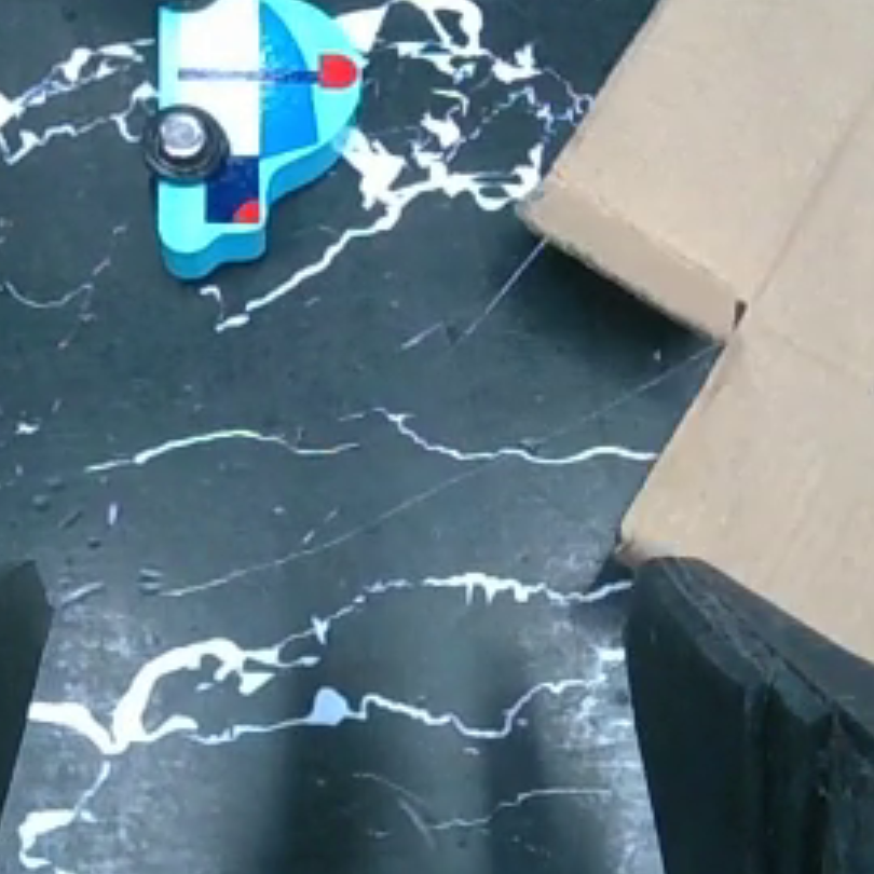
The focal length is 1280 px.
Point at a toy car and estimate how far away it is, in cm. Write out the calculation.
Position in the image: (254, 111)
Edges: (156, 82), (357, 93)
Apparent size = √((357 − 156)² + (93 − 82)²) = 201 px
Physical size ≈ 4.0 cm
Depth = focal length × physical size / apparent size = 1280 × 4.0 / 201 = 25.5 cm
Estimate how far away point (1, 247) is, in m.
0.267
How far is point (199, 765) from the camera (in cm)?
24.0
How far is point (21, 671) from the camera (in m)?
0.146
